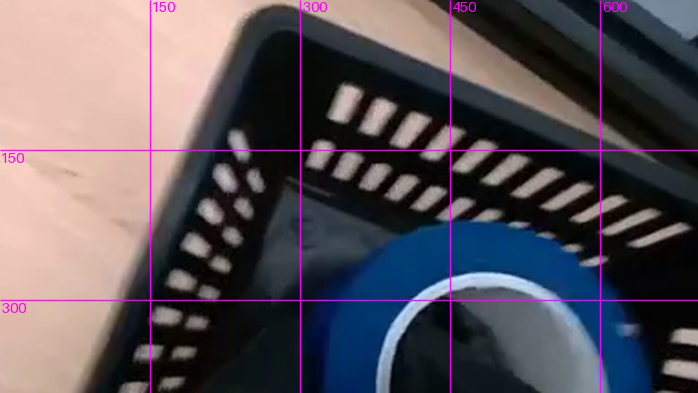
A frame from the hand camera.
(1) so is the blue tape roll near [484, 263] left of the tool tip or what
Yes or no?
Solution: no
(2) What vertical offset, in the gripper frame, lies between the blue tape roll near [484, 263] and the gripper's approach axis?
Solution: 14 millimetres up
